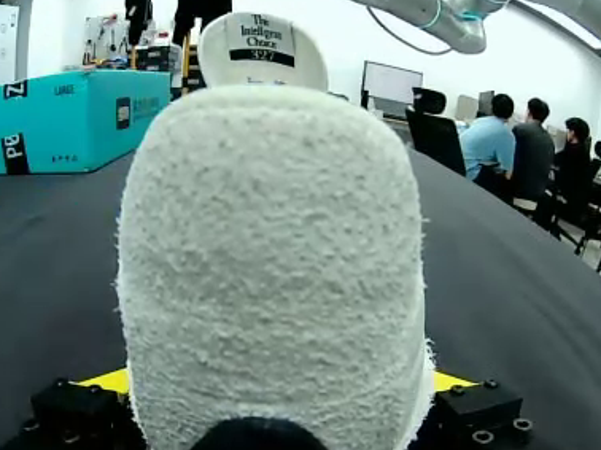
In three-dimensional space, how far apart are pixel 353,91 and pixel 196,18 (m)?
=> 1.74 m.
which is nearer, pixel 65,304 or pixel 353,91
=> Pixel 65,304.
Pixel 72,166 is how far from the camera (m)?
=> 0.42 m.
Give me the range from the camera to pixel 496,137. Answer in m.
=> 2.16 m.
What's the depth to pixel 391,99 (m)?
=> 3.01 m.
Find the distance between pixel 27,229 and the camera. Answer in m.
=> 0.25 m.
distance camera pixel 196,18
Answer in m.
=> 1.80 m.
